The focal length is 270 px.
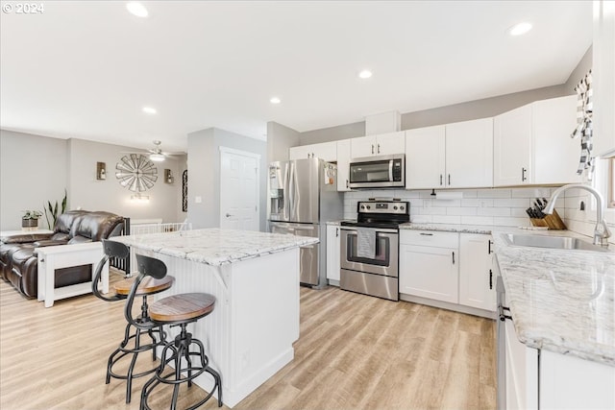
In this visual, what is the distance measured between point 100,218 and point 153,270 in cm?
319

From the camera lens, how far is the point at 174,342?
1.57 meters

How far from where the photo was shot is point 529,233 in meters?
2.38

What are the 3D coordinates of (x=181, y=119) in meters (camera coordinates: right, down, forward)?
(-2.02, -1.37, 4.26)

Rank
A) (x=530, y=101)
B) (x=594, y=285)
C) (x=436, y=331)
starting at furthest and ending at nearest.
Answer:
(x=530, y=101), (x=436, y=331), (x=594, y=285)

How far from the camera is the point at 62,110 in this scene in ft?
12.7

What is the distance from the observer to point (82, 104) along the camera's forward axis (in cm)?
361

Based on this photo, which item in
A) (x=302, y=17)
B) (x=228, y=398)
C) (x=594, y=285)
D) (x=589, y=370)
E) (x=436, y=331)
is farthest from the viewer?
(x=436, y=331)

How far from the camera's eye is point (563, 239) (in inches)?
77.9

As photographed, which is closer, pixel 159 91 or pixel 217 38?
pixel 217 38

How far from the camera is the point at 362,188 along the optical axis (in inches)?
146

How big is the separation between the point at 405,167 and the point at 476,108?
3.67ft

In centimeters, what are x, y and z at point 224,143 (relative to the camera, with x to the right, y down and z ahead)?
(-151, -111, 482)

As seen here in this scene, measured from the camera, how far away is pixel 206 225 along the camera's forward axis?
187 inches

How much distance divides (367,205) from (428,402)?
2503 mm

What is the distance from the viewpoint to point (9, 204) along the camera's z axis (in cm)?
495

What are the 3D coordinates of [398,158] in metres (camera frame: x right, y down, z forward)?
(1.16, -0.59, 3.40)

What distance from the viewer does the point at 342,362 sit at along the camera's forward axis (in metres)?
1.99

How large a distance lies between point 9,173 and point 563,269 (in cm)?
765

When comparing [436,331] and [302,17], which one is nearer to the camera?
[302,17]

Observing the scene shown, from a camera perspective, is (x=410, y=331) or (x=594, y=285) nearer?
(x=594, y=285)

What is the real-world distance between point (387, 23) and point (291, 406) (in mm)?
2631

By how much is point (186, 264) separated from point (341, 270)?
226 cm
